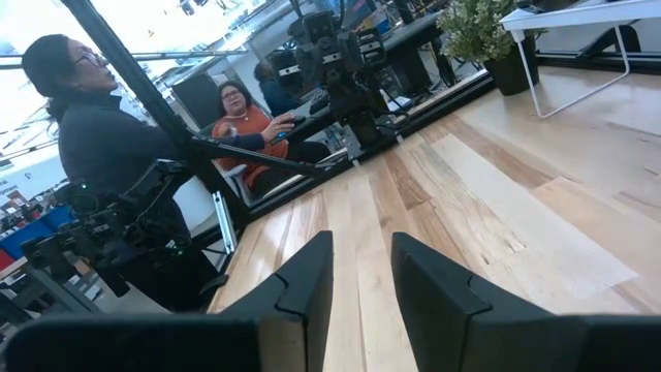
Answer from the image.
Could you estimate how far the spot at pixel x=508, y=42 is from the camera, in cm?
Roughly 52.4 cm.
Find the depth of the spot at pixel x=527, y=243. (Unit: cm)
Roughly 31.6 cm.
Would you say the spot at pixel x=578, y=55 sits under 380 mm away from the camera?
No.
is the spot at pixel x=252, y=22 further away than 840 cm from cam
No.
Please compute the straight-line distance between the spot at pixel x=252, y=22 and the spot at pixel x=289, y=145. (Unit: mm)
Roughly 3513 mm.
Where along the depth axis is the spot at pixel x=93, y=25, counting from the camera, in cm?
Roughly 62.8 cm.
